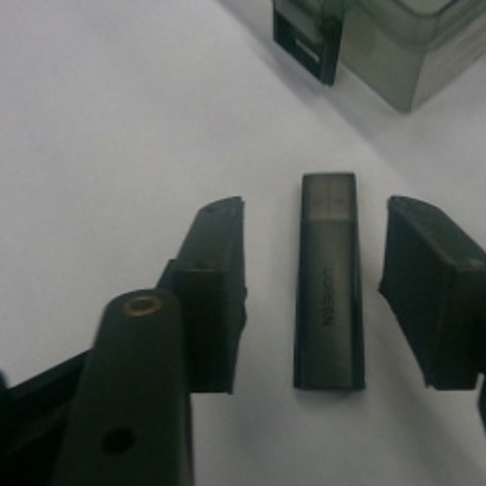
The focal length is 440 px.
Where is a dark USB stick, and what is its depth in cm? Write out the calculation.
Location: (329, 339)
Edge pixels: (329, 175), (329, 387)
Size in the image = 387 - 175 = 212 px
Physical size ≈ 5.9 cm
Distance from the camera = focal length × physical size / size in the image = 440 × 5.9 / 212 = 12.2 cm
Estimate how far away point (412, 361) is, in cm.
11.7
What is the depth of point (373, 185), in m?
0.135
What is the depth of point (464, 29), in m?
0.113
